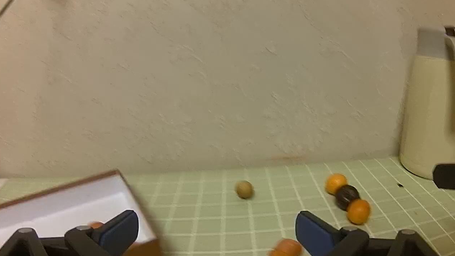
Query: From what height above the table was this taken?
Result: around 22.2 centimeters
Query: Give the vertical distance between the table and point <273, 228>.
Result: around 0.0 centimeters
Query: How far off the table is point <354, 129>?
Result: around 5.5 centimeters
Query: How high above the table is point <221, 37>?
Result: around 23.4 centimeters
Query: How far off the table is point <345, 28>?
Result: around 24.9 centimeters
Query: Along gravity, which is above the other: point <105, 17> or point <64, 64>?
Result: point <105, 17>
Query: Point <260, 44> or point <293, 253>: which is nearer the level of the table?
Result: point <293, 253>
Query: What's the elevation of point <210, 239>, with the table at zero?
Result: around 0.0 centimeters
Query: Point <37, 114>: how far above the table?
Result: around 14.0 centimeters
